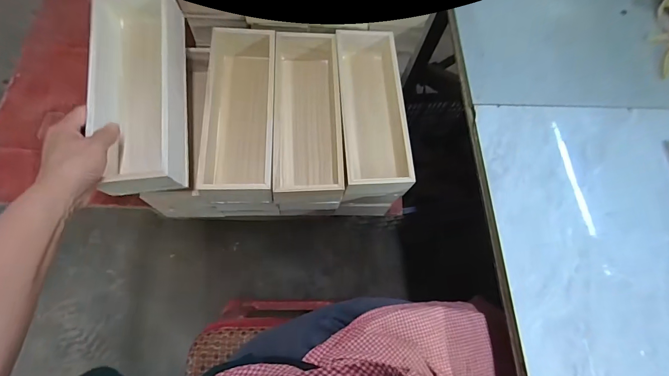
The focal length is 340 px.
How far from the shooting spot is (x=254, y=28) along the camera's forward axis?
1.882 feet

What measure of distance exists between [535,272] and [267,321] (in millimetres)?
409

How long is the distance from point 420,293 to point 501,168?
26.03 inches

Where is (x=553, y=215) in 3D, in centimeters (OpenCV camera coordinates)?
(28.7, 3.6, 44.5)

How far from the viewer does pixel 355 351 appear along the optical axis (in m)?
0.359

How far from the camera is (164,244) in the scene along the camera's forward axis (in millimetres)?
1023

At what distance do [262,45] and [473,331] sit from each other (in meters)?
0.550

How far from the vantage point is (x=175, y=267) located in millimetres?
1008

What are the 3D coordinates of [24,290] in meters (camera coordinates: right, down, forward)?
(-0.267, 0.088, 0.292)

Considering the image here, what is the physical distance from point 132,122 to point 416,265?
0.851 meters

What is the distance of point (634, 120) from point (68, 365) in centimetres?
135.2

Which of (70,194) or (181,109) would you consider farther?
(181,109)

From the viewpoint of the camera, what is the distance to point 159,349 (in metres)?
0.946

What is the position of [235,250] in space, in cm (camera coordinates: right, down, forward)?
(-30.2, 18.9, 103.3)

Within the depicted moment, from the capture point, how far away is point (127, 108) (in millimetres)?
484

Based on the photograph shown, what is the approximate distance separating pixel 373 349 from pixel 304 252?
2.284 feet

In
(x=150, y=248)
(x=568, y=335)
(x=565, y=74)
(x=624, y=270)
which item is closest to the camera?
(x=568, y=335)

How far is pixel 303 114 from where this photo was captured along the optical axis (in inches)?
22.91

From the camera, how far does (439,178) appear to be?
3.304 ft

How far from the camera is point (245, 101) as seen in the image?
575 millimetres

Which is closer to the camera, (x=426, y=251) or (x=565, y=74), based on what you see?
(x=565, y=74)

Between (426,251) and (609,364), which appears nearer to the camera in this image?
(609,364)

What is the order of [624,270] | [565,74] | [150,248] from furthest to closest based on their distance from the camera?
[150,248] → [565,74] → [624,270]
